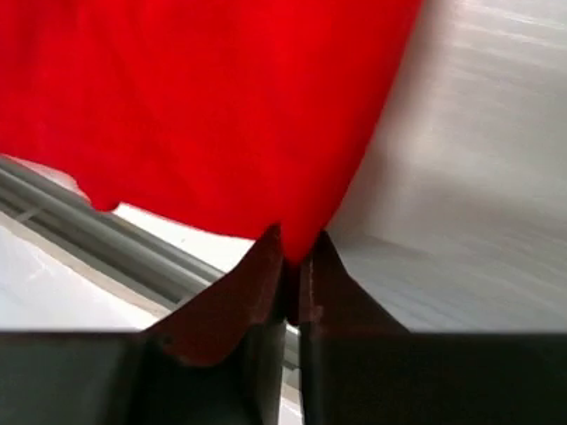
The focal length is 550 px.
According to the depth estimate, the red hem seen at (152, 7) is 13.7 centimeters from the camera.
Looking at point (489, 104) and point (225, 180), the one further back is point (225, 180).
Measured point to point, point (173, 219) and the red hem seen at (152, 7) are 6.3 centimeters apart.
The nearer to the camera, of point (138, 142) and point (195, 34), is point (195, 34).
